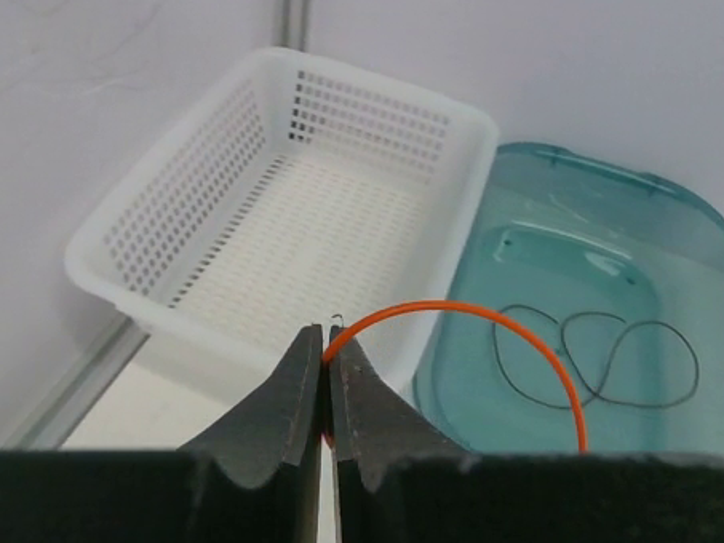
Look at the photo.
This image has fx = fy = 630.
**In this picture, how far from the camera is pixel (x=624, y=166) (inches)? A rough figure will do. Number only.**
25

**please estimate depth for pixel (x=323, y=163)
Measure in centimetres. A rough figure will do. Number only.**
69

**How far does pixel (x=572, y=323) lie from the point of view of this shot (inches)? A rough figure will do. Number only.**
23

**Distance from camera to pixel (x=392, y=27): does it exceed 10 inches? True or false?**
True

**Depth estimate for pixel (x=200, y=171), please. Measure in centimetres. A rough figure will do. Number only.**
57

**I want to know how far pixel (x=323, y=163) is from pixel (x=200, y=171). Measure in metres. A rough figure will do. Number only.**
0.16

